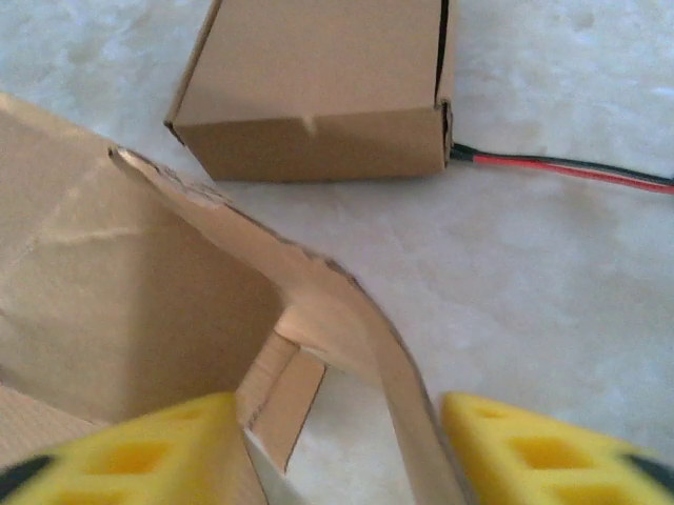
How far away from the viewer does the spot at (96, 443) sit?
A: 37mm
B: 125mm
C: 68mm
-> C: 68mm
What depth would a depth sensor at the camera report for the spot at (659, 347)?
A: 85mm
B: 182mm
C: 40mm
-> B: 182mm
Is the distance from the camera to the spot at (478, 126) smaller than the distance from the camera to the spot at (432, 283)?
A: No
B: Yes
-> A: No
Work out how far the spot at (662, 173) is from the camera's viewpoint.
A: 464mm
B: 214mm
C: 1003mm
-> B: 214mm
How far away from the viewer does the spot at (444, 136) sit?
A: 50mm
B: 209mm
C: 103mm
D: 25mm
-> B: 209mm
